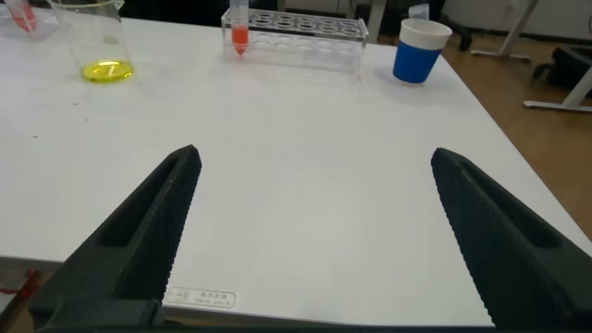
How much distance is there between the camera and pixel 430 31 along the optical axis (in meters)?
0.49

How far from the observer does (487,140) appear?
41.1 cm

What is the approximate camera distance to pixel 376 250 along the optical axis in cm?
26.8

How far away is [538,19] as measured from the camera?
307.3cm

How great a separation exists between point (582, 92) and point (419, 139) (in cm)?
227.7

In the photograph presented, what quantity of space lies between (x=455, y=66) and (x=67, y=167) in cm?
275.8

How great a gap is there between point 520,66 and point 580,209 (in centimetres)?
173.2

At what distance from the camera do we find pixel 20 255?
0.770 feet

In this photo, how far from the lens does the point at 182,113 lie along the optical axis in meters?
0.40

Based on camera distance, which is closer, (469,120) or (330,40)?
(469,120)

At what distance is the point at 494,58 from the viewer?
8.602 feet

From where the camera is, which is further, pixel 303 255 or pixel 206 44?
pixel 206 44

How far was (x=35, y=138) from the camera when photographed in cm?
33.8

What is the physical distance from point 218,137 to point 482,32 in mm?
3761

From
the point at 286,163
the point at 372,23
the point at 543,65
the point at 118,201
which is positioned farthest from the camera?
the point at 543,65

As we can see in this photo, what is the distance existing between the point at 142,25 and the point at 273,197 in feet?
1.76

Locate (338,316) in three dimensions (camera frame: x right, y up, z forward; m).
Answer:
(0.033, -0.109, 0.223)

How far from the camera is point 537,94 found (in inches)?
85.20

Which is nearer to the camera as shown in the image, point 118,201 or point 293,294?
point 293,294

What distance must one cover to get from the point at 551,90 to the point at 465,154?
261.2 cm

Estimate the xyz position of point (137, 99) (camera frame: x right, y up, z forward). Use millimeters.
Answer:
(-216, 97, 413)

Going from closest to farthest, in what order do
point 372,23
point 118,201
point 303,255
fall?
point 303,255 < point 118,201 < point 372,23

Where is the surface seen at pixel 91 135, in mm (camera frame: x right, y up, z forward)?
(-238, 40, 350)
